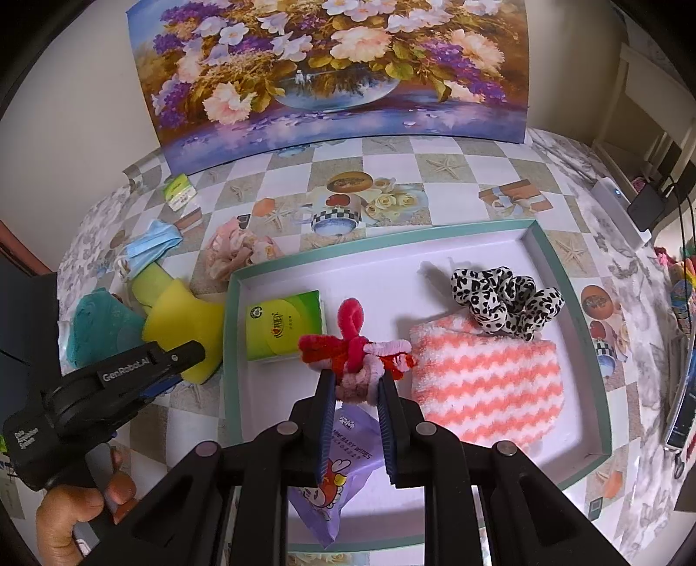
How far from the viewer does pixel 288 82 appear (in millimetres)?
257

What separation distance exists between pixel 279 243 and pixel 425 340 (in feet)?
0.579

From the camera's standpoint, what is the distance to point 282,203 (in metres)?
0.286

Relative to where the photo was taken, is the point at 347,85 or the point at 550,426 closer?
the point at 550,426

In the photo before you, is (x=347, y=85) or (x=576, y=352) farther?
(x=347, y=85)

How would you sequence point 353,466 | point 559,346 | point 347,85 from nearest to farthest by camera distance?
point 353,466 → point 559,346 → point 347,85

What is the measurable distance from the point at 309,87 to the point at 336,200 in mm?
182

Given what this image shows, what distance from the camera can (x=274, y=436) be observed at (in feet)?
0.230

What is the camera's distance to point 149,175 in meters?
0.385

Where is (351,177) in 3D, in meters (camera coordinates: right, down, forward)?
(-0.001, -0.151, 0.288)

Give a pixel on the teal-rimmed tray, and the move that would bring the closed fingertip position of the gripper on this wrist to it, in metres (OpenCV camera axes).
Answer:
(570, 308), offset (0.189, -0.035, 0.047)

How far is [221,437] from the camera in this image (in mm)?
191

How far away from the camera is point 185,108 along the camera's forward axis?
264 mm

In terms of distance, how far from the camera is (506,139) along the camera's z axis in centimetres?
29.3

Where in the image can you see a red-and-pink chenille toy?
(355,348)

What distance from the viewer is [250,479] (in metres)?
0.053

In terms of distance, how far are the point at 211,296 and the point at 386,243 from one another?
18.2 cm

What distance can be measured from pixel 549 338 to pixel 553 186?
22.0cm

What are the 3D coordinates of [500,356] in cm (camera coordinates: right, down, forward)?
(10.5, 3.6, 16.7)
